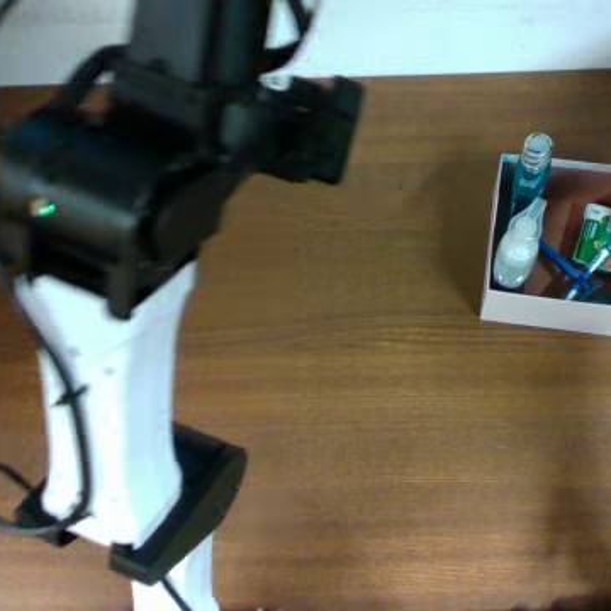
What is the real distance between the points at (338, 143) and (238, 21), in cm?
15.4
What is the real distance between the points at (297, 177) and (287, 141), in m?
0.024
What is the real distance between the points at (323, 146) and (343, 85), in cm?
4.1
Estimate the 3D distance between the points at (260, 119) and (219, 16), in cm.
8.8
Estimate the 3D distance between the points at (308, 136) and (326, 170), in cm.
3.5
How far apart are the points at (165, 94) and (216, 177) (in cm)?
4.5
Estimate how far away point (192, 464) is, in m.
0.506
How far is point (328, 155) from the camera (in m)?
0.510
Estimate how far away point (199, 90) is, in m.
0.350
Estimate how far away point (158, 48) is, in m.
0.348
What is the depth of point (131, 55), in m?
0.353
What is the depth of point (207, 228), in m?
0.365
